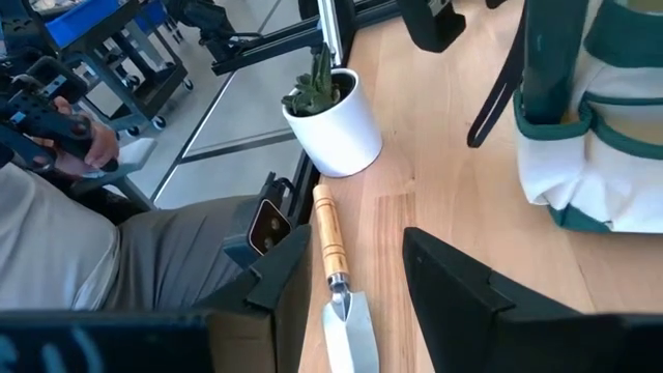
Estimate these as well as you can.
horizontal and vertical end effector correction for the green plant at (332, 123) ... left by 1 cm / up by 0 cm
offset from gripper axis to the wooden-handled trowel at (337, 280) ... left by 1 cm / down by 9 cm
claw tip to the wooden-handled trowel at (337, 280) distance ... 13 cm
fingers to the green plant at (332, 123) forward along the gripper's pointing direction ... 19 cm
